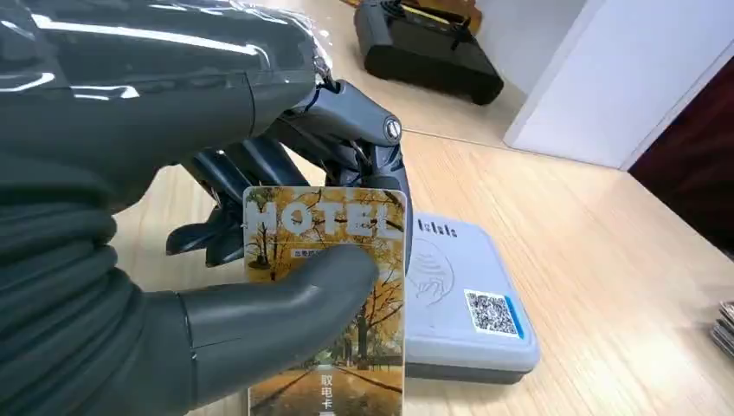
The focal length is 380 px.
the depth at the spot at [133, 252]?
0.163 m.
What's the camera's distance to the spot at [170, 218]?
0.185 m.
